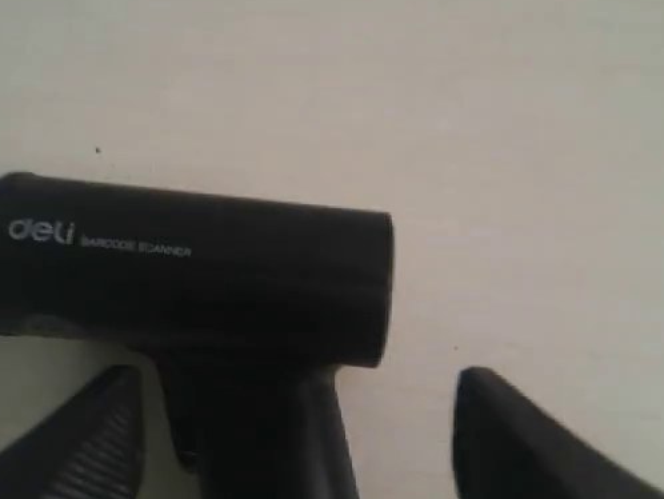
range to pixel column 406, row 134 (centimeters): 22.6
sensor-to-pixel column 616, row 120 distance (centimeters): 22.6
pixel column 579, row 116 depth estimate (centimeters): 22.6
estimated depth of pixel column 384, row 442 (centimeters): 20.0
pixel column 596, row 12 depth value (centimeters): 23.7
camera-to-pixel column 523, row 119 distance (centimeters): 22.7
